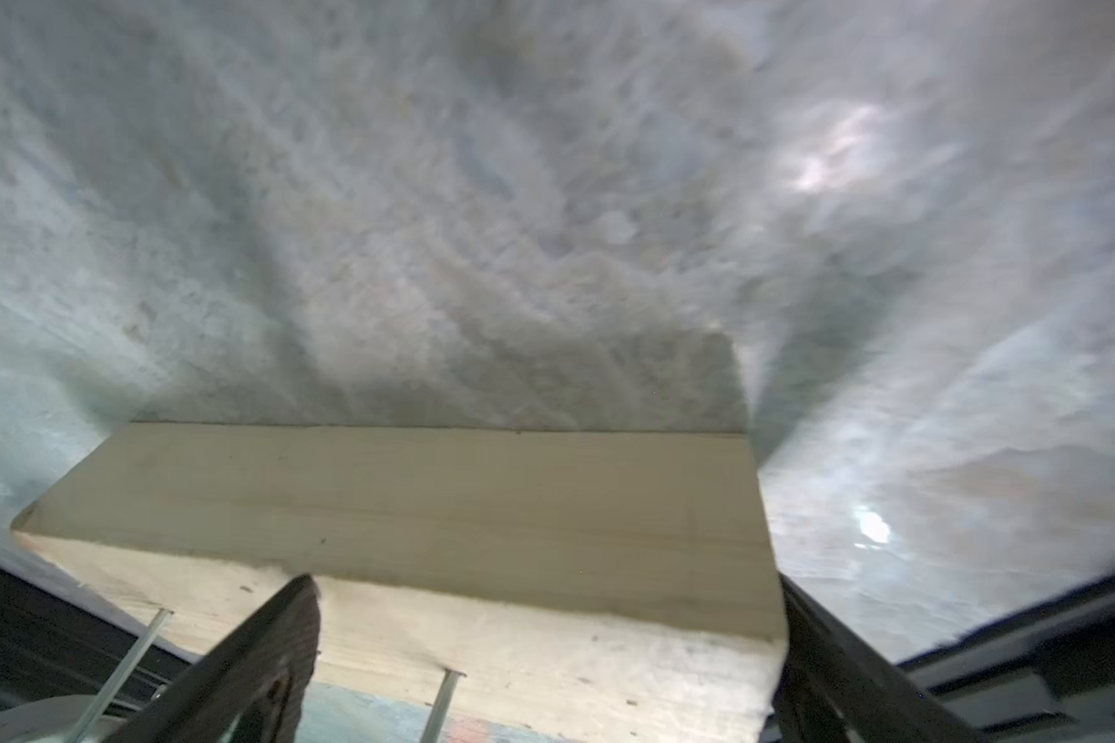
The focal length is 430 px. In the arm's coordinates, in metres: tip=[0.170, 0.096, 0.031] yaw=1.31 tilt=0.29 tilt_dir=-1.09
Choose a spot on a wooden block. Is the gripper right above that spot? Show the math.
Wooden block: at (561, 565)
Going straight down, the gripper lands at: (530, 600)
Error right in the image ≈ 0.006 m
Error up in the image ≈ 0.017 m
Image right, in the arm's axes = (cos(yaw), sin(yaw)) = (cos(1.31), sin(1.31)) = (0.258, 0.966)
Image up, in the arm's axes = (-sin(yaw), cos(yaw)) = (-0.966, 0.258)
Move = error right × image right + error up × image up = 0.006 × (0.258, 0.966) + 0.017 × (-0.966, 0.258) = (-0.015, 0.010) m
Goal = tip + move = (0.170, 0.096) + (-0.015, 0.010) = (0.155, 0.106) m
Distance to move = √((-0.015)² + 0.010²) = 0.018 m
Lined up (within 0.02 m)? 0.018 < 0.02, so yes
